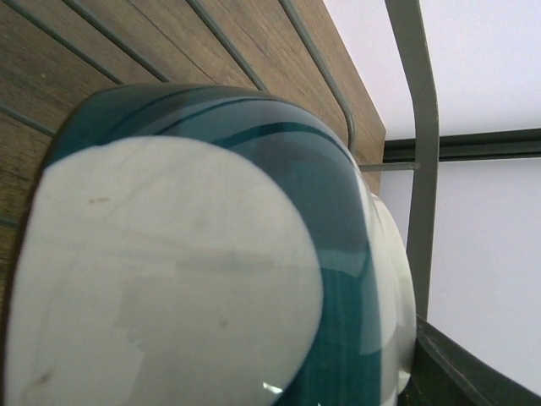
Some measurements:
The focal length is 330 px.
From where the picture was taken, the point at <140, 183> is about 0.06 meters away.
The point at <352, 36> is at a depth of 0.35 meters.
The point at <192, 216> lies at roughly 0.06 meters from the camera.
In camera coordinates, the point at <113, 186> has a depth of 0.06 meters.
